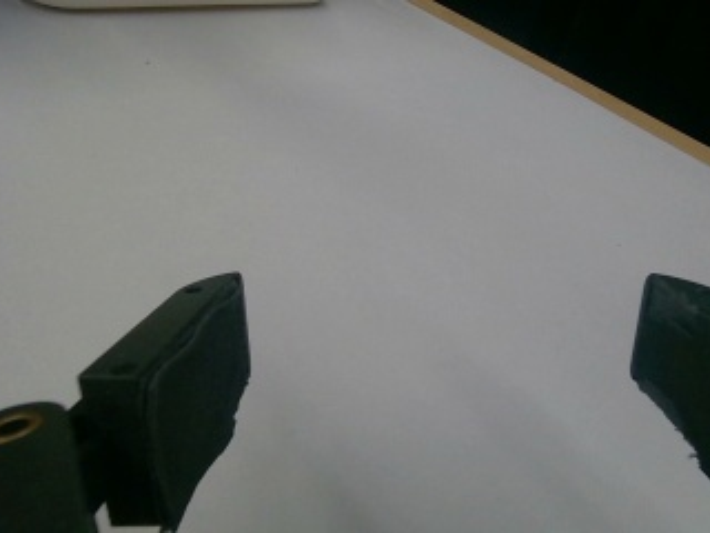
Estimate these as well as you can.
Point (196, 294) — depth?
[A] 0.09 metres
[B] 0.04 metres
A
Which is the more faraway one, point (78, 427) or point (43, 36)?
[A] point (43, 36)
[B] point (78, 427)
A
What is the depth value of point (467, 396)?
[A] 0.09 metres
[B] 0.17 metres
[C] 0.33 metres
B
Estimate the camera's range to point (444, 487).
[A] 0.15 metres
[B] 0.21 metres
A
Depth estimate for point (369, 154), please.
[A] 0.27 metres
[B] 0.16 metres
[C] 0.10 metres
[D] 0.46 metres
A
